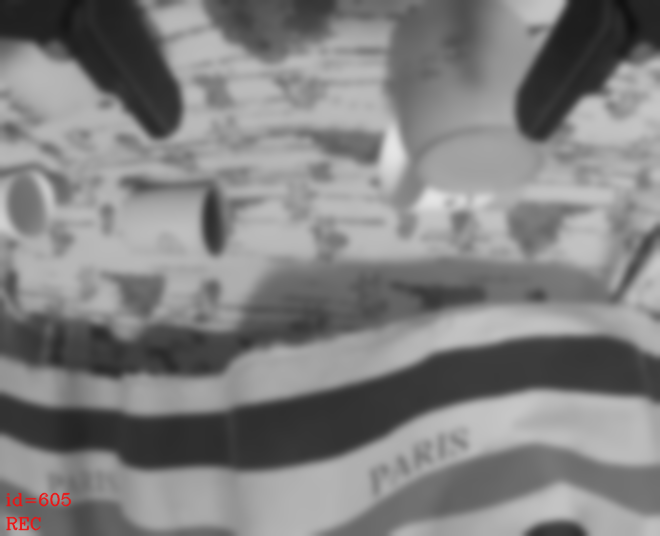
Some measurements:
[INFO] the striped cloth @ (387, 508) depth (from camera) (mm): 355
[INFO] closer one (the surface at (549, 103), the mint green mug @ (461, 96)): surface at (549, 103)
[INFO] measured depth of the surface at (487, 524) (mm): 352
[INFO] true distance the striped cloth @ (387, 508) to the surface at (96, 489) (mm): 415
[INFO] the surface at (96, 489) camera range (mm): 437
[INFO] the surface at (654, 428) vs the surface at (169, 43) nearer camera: surface at (169, 43)
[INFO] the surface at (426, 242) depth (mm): 438
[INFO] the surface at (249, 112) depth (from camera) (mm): 289
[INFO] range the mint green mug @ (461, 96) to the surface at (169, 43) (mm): 182
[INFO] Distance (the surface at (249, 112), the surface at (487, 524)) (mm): 481
